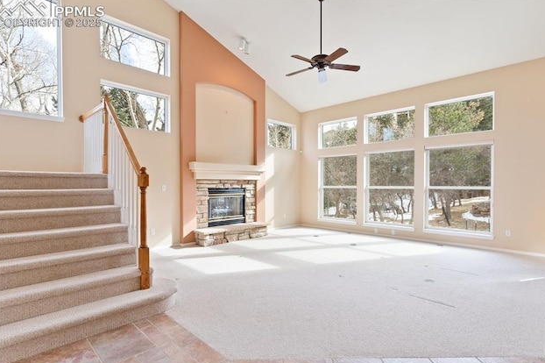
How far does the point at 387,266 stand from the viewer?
4533 mm

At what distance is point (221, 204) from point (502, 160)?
5.86m

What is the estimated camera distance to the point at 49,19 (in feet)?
15.1

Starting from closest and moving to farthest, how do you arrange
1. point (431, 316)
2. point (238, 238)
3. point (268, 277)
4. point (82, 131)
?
point (431, 316), point (268, 277), point (82, 131), point (238, 238)

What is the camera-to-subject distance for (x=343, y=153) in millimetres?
7944

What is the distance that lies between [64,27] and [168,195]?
326 centimetres

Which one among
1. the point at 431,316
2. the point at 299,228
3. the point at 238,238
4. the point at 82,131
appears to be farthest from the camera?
the point at 299,228

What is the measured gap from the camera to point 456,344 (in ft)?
7.73

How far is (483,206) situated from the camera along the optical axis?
5769mm

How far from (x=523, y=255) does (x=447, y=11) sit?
4.43 metres

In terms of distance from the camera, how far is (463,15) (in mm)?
4527

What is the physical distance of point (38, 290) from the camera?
2.40 m

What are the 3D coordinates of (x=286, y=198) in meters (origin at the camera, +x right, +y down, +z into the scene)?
(0.43, 0.51, 8.54)

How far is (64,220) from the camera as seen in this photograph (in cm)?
315

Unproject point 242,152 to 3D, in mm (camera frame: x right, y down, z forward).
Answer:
(-763, -744, 7348)

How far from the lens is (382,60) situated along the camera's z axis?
5.96m

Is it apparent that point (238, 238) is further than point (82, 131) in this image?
Yes

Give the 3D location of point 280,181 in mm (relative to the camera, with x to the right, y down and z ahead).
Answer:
(245, 13, 8350)

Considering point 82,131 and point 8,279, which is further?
point 82,131

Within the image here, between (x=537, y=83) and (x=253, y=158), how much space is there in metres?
5.87

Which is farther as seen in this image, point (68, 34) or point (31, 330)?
point (68, 34)

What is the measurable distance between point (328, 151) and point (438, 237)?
3.54 metres

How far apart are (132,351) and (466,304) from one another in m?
3.31
